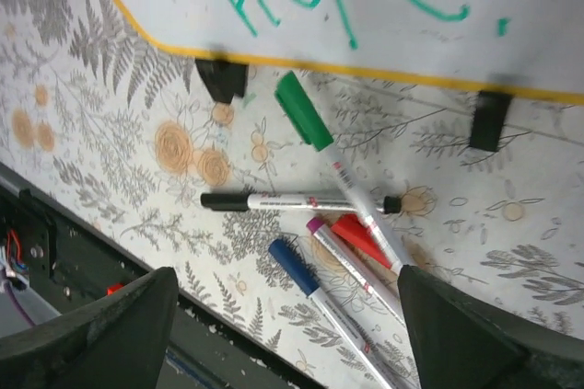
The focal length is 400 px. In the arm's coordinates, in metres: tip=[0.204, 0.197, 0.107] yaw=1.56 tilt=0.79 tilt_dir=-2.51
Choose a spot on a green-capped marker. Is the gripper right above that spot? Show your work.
Green-capped marker: at (292, 97)
Spot straight below the gripper: (369, 223)
Error right in the picture ≈ -0.038 m
Error up in the picture ≈ 0.067 m
Picture right, in the arm's axes = (cos(yaw), sin(yaw)) = (cos(1.56), sin(1.56)) = (0.011, 1.000)
Picture up, in the arm's axes = (-sin(yaw), cos(yaw)) = (-1.000, 0.011)
Move = error right × picture right + error up × picture up = -0.038 × (0.011, 1.000) + 0.067 × (-1.000, 0.011) = (-0.067, -0.037) m
New position = tip + move = (0.204, 0.197) + (-0.067, -0.037) = (0.137, 0.160) m
Distance to move = √((-0.067)² + (-0.037)²) = 0.077 m
Lined up (within 0.02 m)? 0.077 ≥ 0.02, so no
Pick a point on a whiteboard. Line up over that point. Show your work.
Whiteboard: at (571, 51)
Spot straight below the gripper: (369, 223)
Error right in the picture ≈ 0.079 m
Error up in the picture ≈ 0.080 m
Picture right, in the arm's axes = (cos(yaw), sin(yaw)) = (cos(1.56), sin(1.56)) = (0.011, 1.000)
Picture up, in the arm's axes = (-sin(yaw), cos(yaw)) = (-1.000, 0.011)
Move = error right × picture right + error up × picture up = 0.079 × (0.011, 1.000) + 0.080 × (-1.000, 0.011) = (-0.079, 0.080) m
New position = tip + move = (0.204, 0.197) + (-0.079, 0.080) = (0.125, 0.277) m
Distance to move = √((-0.079)² + 0.080²) = 0.112 m
Lined up already (within 0.02 m)? 0.112 ≥ 0.02, so no
